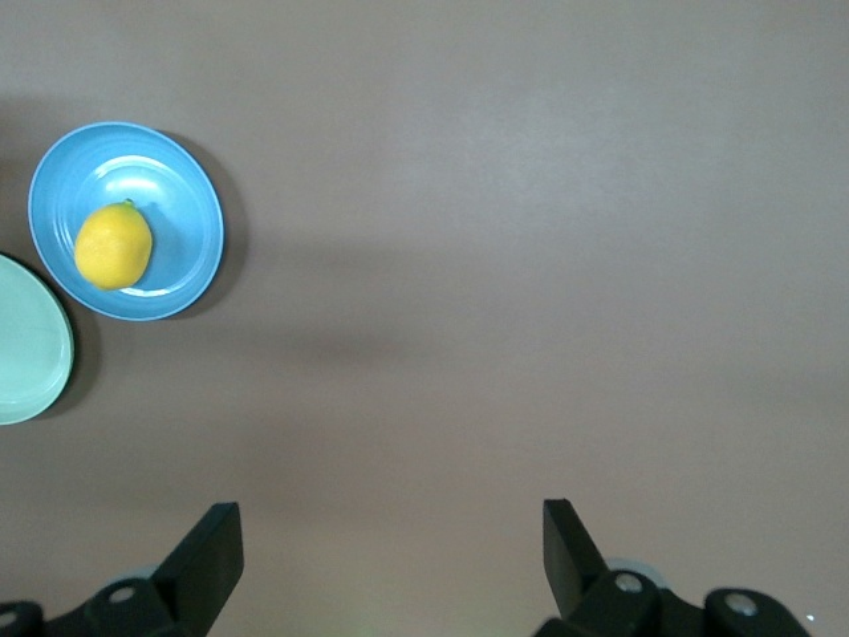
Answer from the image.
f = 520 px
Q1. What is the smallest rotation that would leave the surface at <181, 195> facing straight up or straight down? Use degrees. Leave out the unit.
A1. 3

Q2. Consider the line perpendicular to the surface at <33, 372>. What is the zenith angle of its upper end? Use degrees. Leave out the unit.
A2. 5

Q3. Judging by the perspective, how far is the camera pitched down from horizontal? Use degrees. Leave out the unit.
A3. 77

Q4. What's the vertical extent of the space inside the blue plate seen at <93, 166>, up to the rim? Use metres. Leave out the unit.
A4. 0.015

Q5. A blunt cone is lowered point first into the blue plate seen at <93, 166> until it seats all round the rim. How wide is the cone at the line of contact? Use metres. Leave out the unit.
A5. 0.188

